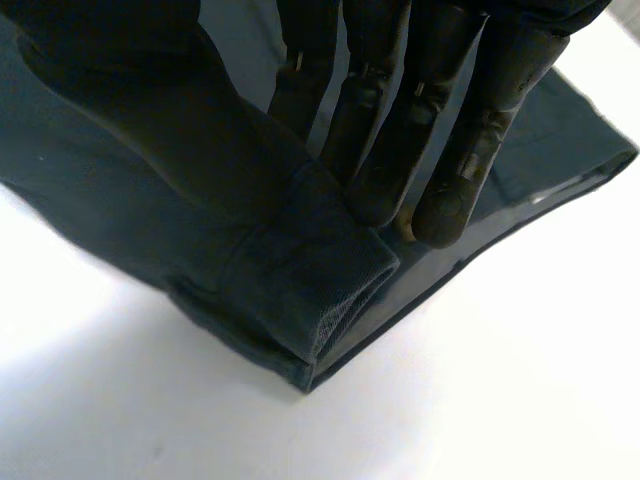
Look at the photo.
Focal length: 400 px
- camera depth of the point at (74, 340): 145 mm
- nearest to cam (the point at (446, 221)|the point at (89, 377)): the point at (446, 221)
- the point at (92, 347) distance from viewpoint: 146 mm
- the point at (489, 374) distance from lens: 192 mm
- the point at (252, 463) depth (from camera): 144 mm
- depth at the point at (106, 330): 149 mm
